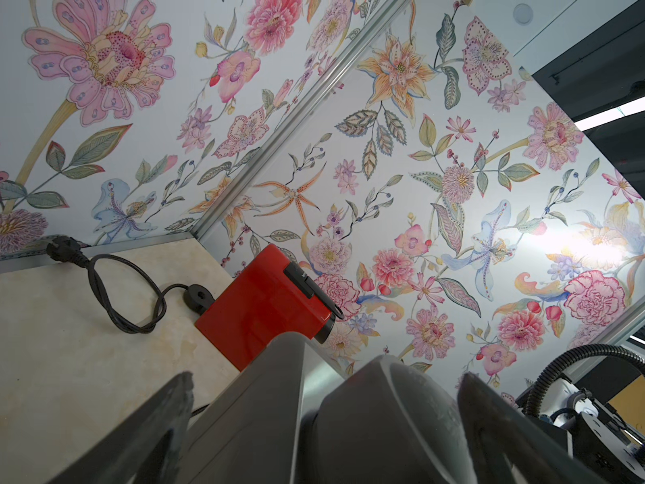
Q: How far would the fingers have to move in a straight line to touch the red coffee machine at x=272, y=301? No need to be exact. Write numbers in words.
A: forty-four centimetres
